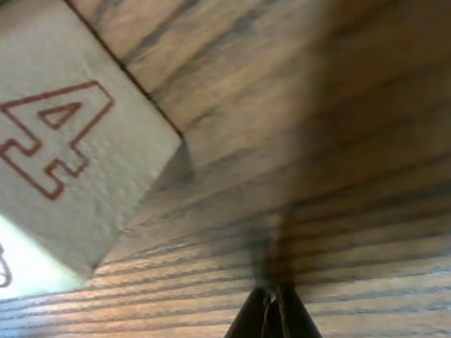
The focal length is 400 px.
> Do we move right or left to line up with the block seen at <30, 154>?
left
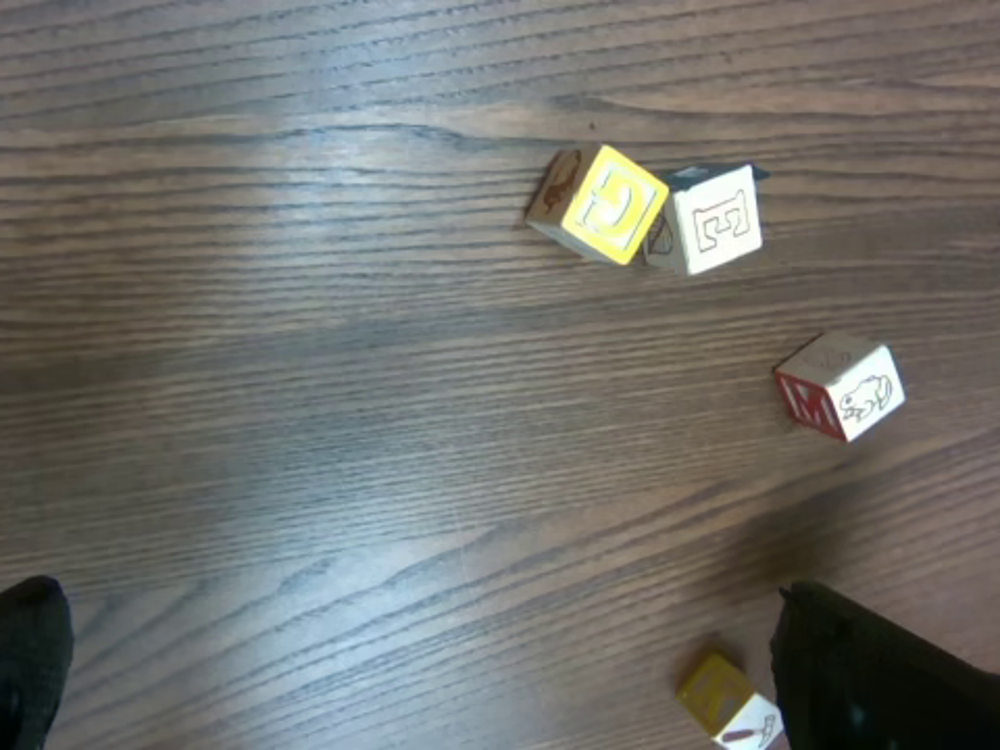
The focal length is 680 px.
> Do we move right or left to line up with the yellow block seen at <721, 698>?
right
